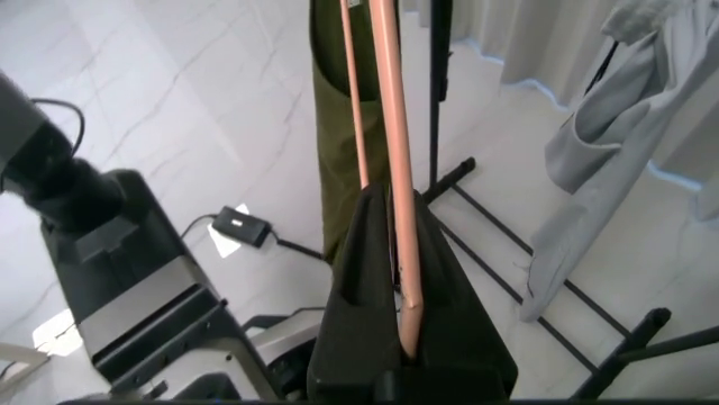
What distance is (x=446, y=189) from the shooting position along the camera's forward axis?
1.344 m

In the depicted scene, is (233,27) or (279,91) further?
(233,27)

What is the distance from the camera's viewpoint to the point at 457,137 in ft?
4.810

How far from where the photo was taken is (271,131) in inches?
63.70

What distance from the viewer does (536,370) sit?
39.65 inches

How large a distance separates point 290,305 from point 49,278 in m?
0.957

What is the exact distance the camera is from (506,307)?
1105 mm

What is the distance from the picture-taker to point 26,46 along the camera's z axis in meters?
2.215

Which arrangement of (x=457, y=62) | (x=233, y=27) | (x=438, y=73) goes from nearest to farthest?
(x=438, y=73), (x=457, y=62), (x=233, y=27)

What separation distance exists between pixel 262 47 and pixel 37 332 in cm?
158.9

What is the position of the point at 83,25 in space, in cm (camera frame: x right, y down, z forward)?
(-177.2, -112.9, 229.4)

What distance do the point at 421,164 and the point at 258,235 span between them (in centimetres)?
67.2

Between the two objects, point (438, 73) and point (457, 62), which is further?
point (457, 62)

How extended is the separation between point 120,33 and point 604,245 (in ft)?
9.035

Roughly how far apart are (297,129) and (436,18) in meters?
0.967

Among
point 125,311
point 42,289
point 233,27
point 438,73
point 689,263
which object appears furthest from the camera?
point 233,27

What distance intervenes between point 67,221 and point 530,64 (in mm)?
1589

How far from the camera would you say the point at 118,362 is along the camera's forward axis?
40.4 cm

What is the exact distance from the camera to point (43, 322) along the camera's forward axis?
125.0cm

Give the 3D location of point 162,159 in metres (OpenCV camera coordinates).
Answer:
(-0.871, -0.185, 1.597)

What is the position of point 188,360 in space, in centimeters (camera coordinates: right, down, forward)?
(-19.5, 18.3, 41.0)

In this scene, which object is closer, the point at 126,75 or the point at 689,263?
the point at 689,263

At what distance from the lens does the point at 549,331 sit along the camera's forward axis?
104.6 centimetres
